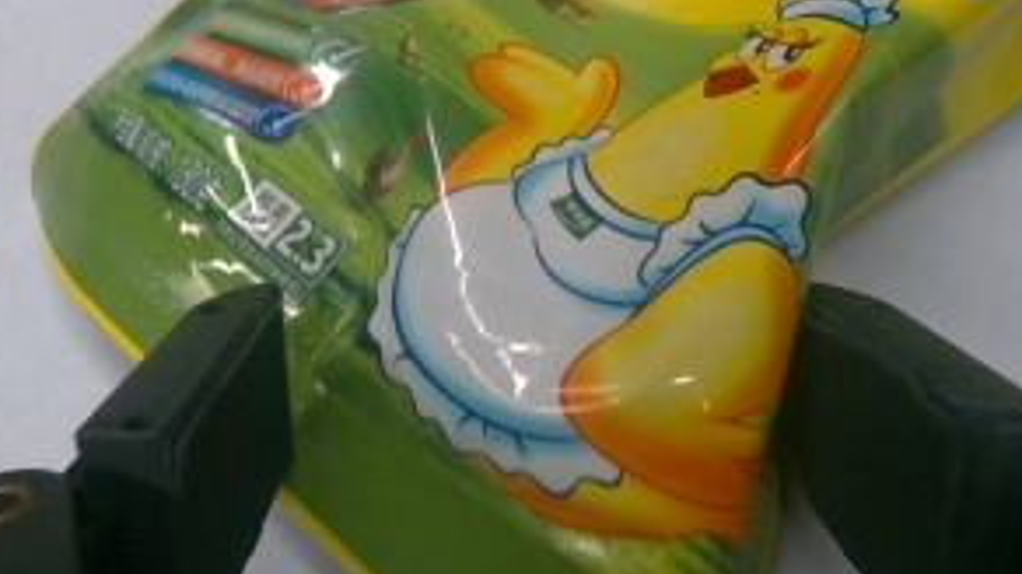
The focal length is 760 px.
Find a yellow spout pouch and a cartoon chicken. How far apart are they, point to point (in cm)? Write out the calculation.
Yellow spout pouch: at (519, 110), depth ≈ 10.5 cm
Cartoon chicken: at (582, 327), depth ≈ 8.9 cm
Gap in the image plane ≈ 3.0 cm
Depth gap = 10.5 - 8.9 = 1.6 cm
Distance = √(gap in the image plane² + depth gap²) = √(3.0² + 1.6²) = 3.4 cm
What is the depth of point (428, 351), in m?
0.091
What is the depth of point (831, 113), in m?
0.096
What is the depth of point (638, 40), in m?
0.108
